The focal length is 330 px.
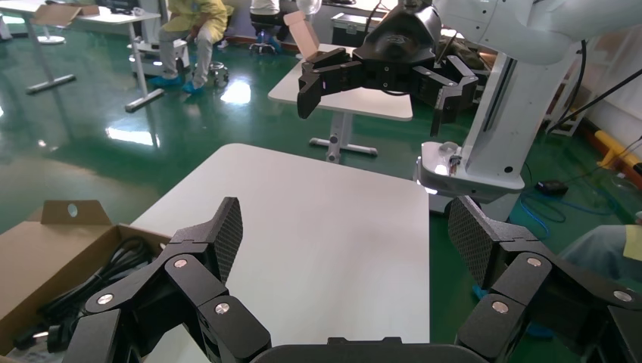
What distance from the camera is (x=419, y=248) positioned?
0.703 meters

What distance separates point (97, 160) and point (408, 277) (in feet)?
8.253

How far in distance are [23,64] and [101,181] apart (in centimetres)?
316.3

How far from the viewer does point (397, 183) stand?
3.017 ft

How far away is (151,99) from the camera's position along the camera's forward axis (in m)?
3.350

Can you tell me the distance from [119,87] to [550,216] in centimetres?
428.8

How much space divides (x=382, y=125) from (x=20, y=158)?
3.015 meters

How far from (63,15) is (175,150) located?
128.8 centimetres

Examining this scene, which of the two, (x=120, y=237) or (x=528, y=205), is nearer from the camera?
(x=120, y=237)

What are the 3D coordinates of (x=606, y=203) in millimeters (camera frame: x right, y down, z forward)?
(2234, 138, 2565)

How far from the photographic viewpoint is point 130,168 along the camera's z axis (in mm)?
2323

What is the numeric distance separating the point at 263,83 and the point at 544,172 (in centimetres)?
323.2

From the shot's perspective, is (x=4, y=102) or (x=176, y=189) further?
(x=4, y=102)

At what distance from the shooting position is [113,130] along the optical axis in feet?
9.102

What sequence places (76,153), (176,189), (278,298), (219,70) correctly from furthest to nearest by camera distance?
(219,70), (76,153), (176,189), (278,298)

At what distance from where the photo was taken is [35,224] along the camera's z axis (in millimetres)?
608

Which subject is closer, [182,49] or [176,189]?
[176,189]

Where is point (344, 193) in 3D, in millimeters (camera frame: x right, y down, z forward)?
(60, 20, 861)

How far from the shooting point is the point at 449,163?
2034mm

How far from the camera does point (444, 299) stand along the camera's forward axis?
5.561 ft

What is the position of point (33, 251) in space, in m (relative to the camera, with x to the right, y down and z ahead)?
(-0.478, 0.110, 0.541)

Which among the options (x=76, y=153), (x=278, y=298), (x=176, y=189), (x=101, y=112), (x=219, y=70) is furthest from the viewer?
(x=219, y=70)

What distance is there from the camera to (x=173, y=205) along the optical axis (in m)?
0.764
